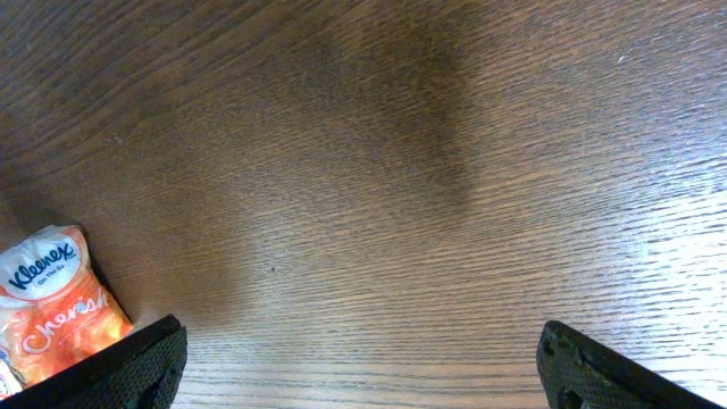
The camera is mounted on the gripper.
fingertips to the packet at [64, 319] under 20 inches? yes
